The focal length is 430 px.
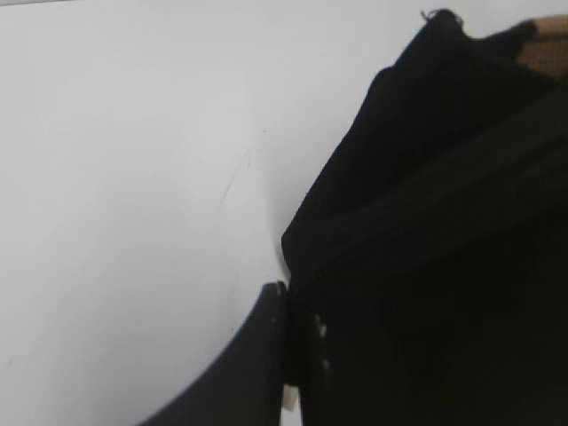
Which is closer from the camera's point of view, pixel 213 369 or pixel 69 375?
pixel 213 369

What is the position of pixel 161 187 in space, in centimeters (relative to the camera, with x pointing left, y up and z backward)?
(8.7, 0.9, -30.2)

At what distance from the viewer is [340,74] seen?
381 mm

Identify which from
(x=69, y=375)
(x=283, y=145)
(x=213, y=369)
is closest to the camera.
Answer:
(x=213, y=369)

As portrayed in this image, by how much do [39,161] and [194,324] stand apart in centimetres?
15.9

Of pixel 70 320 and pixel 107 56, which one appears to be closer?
pixel 70 320

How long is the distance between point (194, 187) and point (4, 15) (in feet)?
0.746

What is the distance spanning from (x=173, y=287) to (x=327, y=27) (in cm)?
28.4

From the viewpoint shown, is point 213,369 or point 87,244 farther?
point 87,244

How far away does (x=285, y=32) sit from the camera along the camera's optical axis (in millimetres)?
407

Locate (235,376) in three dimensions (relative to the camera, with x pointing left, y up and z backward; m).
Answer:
(0.009, -0.030, -0.075)

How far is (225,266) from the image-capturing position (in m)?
0.278

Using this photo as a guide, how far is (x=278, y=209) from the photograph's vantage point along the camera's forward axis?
0.305m

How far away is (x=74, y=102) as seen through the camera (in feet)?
1.085

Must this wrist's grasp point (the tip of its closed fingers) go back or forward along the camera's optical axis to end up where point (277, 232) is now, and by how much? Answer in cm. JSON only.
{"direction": "forward", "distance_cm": 17.5}

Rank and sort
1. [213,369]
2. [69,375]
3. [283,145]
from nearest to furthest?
[213,369] → [69,375] → [283,145]

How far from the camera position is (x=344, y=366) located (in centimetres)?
7.9

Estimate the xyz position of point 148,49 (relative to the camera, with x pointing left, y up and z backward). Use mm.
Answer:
(119, 131, -380)

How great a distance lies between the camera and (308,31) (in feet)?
1.343

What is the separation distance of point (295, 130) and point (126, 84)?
14.1 cm

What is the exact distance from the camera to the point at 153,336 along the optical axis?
0.807 ft

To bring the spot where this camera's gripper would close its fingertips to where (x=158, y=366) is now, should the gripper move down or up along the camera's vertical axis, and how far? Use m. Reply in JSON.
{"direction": "down", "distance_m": 0.058}

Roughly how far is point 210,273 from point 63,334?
0.086 m

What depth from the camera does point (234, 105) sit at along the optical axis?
14.02 inches

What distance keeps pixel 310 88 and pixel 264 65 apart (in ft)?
0.154

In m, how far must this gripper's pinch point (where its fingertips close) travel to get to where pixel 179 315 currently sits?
0.152

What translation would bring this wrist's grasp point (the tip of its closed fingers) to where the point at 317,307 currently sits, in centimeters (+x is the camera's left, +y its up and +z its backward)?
(-0.5, 0.7, 1.8)
